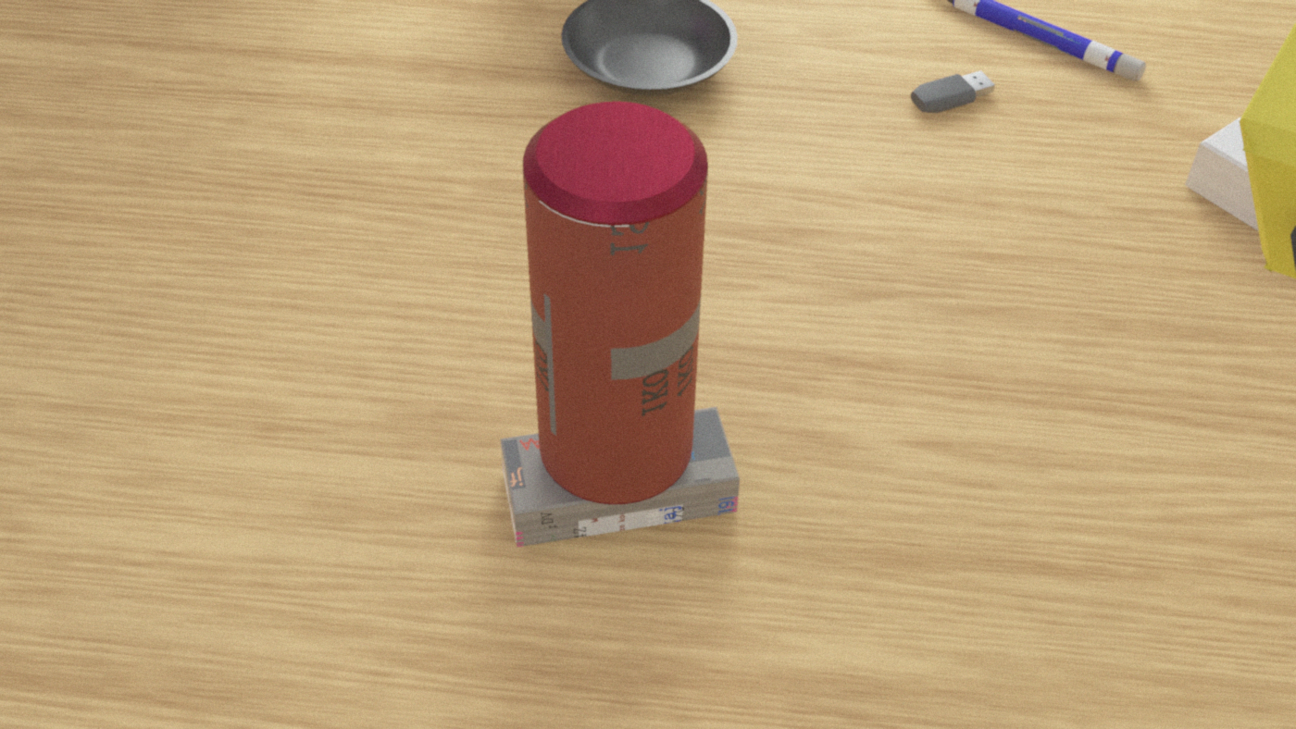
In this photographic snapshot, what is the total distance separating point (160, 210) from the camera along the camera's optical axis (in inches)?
25.15

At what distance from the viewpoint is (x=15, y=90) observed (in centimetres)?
69.4

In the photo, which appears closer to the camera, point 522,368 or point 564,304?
point 564,304

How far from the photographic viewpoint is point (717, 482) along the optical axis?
0.518m

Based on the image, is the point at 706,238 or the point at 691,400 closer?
the point at 691,400

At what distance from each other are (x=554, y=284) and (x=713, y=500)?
0.122m

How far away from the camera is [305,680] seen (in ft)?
1.593

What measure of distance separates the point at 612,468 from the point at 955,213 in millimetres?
232

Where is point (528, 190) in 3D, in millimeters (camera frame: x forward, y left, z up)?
(426, 34, 49)

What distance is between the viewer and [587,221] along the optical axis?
41.4cm

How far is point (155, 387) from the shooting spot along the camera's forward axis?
1.872 ft

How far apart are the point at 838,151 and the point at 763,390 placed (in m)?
0.150

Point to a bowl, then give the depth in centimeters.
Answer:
(649, 43), 71.9 centimeters

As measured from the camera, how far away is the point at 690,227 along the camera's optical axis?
429 millimetres

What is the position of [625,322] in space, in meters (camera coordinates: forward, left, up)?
(0.441, 0.007, 0.012)

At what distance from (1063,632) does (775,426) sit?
127 mm

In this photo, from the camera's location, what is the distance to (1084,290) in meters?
0.614

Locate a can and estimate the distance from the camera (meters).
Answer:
(616, 296), 0.433 meters

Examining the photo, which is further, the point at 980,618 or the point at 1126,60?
the point at 1126,60
